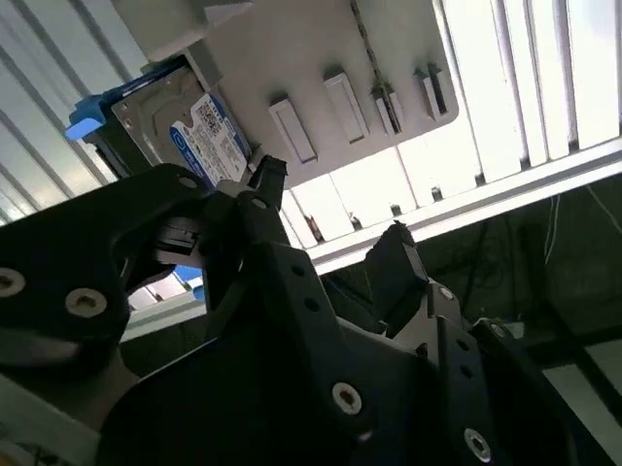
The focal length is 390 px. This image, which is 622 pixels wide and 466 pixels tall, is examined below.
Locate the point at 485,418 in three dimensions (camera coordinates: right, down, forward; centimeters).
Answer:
(3.4, 3.6, 7.4)

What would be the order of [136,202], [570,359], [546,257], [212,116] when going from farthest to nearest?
[570,359] → [546,257] → [212,116] → [136,202]

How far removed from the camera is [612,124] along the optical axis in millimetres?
318

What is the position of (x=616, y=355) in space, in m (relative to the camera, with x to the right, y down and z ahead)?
(1.234, 0.501, 1.530)

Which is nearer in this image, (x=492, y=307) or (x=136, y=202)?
(x=136, y=202)

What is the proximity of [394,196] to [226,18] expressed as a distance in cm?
20.3

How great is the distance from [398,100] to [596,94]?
0.159 meters

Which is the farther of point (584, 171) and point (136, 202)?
point (584, 171)

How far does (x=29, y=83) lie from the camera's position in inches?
12.30

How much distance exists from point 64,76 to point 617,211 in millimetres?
1579

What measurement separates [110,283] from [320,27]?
0.882ft

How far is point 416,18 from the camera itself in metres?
0.276

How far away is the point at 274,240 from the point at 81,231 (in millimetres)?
44

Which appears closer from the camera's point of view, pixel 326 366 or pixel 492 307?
pixel 326 366

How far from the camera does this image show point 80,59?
0.302m

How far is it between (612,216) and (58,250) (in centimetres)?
162.8

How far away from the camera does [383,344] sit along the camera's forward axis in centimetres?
8.8

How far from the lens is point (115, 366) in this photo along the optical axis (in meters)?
0.064

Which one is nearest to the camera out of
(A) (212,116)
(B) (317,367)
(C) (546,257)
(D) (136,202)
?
(B) (317,367)

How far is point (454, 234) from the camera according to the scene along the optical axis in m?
1.335

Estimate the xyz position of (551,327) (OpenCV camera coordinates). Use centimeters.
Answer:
(100.2, 39.9, 157.8)

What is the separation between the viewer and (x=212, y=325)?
0.095 meters

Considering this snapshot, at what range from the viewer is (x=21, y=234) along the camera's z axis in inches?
2.60
